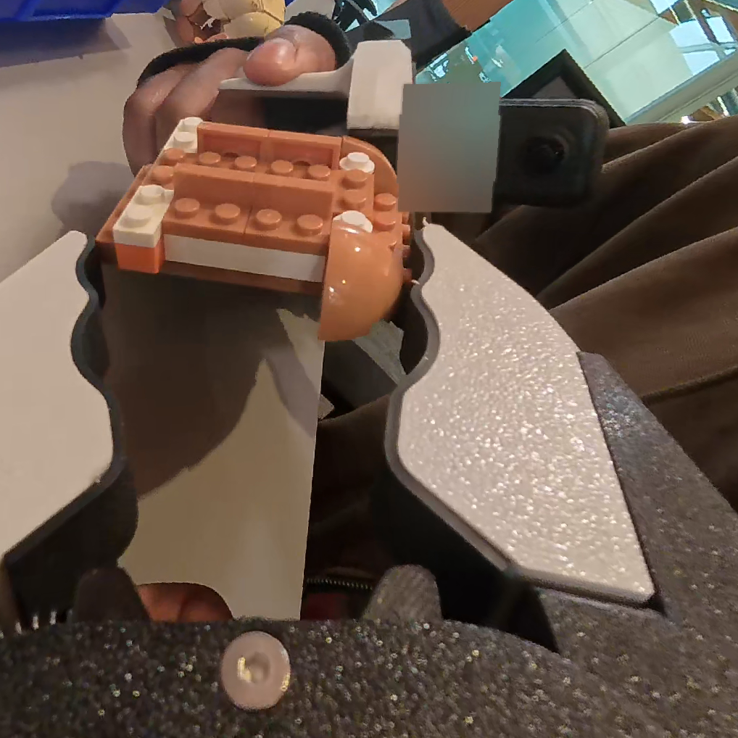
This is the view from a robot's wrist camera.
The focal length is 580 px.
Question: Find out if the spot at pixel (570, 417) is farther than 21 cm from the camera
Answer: no

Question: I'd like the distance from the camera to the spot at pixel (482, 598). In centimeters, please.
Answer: 7.4 cm

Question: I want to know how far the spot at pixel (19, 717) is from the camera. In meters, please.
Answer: 0.048 m

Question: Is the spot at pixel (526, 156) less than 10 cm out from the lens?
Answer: no

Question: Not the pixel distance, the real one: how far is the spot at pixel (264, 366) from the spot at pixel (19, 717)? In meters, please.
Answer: 0.267 m

